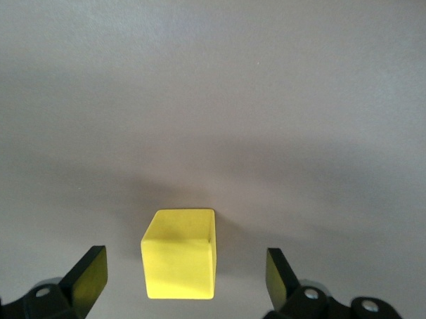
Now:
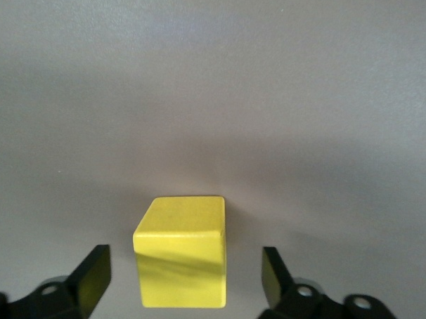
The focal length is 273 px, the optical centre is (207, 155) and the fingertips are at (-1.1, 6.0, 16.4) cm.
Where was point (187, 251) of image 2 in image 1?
[183, 255]
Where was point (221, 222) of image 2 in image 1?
[210, 232]
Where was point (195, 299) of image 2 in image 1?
[190, 292]
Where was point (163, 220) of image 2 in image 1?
[164, 230]
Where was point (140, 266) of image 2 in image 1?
[146, 266]
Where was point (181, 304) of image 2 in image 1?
[179, 296]
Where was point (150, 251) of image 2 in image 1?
[154, 255]
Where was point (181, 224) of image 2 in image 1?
[178, 233]
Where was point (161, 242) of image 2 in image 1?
[162, 247]
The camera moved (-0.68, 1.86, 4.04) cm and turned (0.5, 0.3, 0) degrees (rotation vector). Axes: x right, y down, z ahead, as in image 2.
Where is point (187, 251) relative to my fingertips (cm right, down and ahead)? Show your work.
In image 1: (183, 255)
Lens distortion: small
Corrected for the turn = (183, 255) rotated by (-0.5, -0.3, 0) degrees = (181, 258)
Parallax in y = 258 - 251 = 7 px, too small to triangulate
Depth by eye ≈ 14.4 cm
Right of the camera = (x - centre x) × depth / focal length = (187 - 207) × 14.4 / 273 = -1.1 cm
Down from the camera = (y - centre y) × depth / focal length = (251 - 155) × 14.4 / 273 = 5.1 cm
Offset = (right, down, depth) - fingertips = (-1.1, 5.1, 14.4) - (-1.1, 6.0, 16.4) = (0.0, -0.9, -2.0) cm
Is that point where the fingertips would close? maybe
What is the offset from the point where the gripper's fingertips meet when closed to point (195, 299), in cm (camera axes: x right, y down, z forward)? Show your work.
In image 1: (190, 292)
Lens distortion: small
Corrected for the turn = (190, 292) rotated by (-0.5, -0.3, 0) degrees = (188, 295)
Parallax in x = 188 - 195 = -7 px, too small to triangulate
Depth by eye ≈ 15.1 cm
Right of the camera = (x - centre x) × depth / focal length = (195 - 207) × 15.1 / 273 = -0.7 cm
Down from the camera = (y - centre y) × depth / focal length = (299 - 155) × 15.1 / 273 = 8.0 cm
Offset = (right, down, depth) - fingertips = (-0.7, 8.0, 15.1) - (-1.1, 6.0, 16.4) = (0.4, 2.0, -1.3) cm
Is that point where the fingertips would close? no
